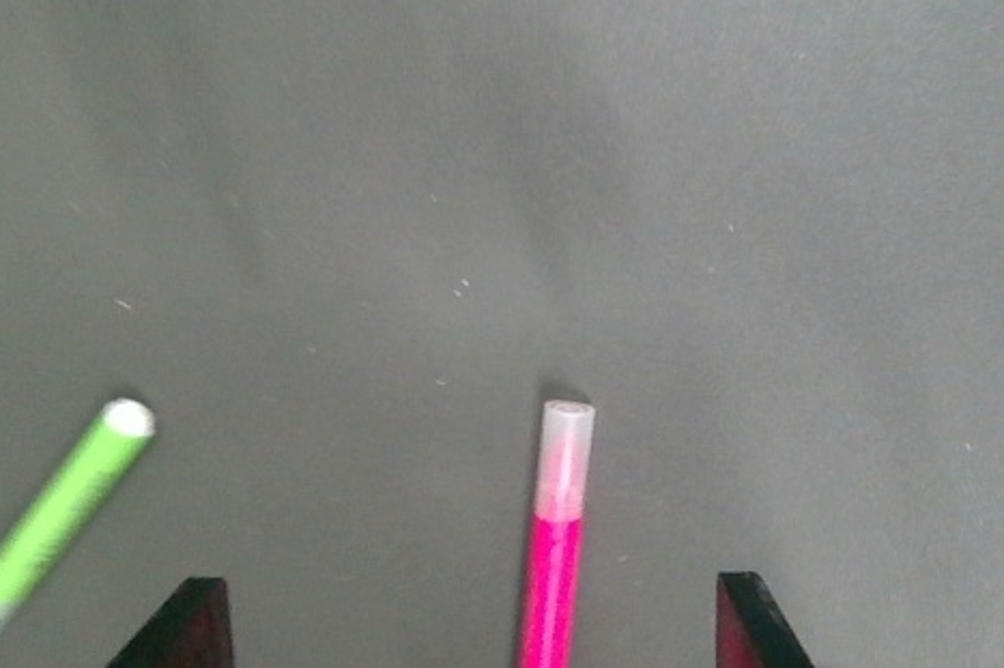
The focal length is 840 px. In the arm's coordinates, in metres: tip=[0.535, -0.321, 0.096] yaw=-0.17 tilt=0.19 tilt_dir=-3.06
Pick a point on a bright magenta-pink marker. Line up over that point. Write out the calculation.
Bright magenta-pink marker: pixel (568, 422)
Spot straight below the gripper: (554, 472)
Error right in the image ≈ 0.004 m
Error up in the image ≈ 0.016 m
Image right, in the arm's axes = (cos(yaw), sin(yaw)) = (cos(-0.17), sin(-0.17)) = (0.986, -0.169)
Image up, in the arm's axes = (-sin(yaw), cos(yaw)) = (0.169, 0.986)
Move = error right · image right + error up · image up = 0.004 · (0.986, -0.169) + 0.016 · (0.169, 0.986) = (0.007, 0.015) m
Target = tip + move = (0.535, -0.321) + (0.007, 0.015) = (0.542, -0.306) m
Distance to move = √(0.007² + 0.015²) = 0.017 m
Lined up already (within 0.02 m)? 0.017 < 0.02, so yes
